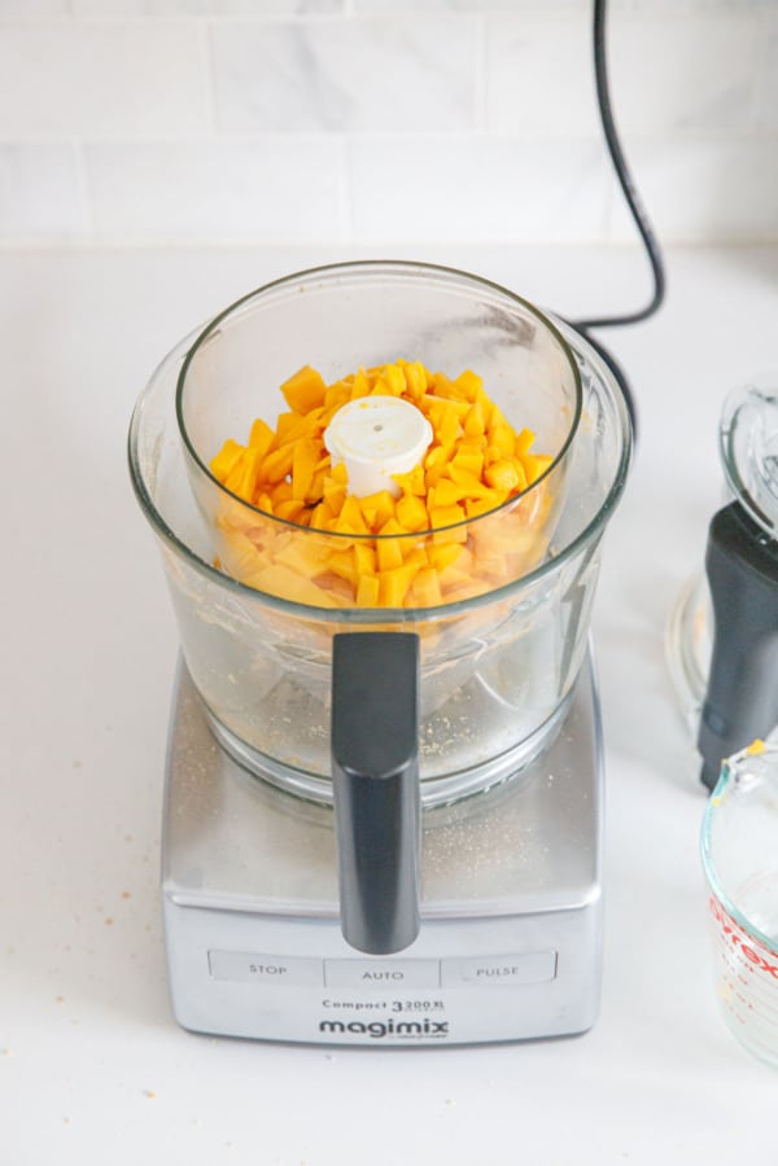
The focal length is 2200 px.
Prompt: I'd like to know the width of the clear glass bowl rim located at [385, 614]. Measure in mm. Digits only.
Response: 191

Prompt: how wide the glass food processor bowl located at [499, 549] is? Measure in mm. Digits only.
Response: 190

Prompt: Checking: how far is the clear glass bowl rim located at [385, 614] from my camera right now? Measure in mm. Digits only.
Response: 811

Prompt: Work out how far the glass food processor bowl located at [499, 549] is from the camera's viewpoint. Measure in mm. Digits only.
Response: 847

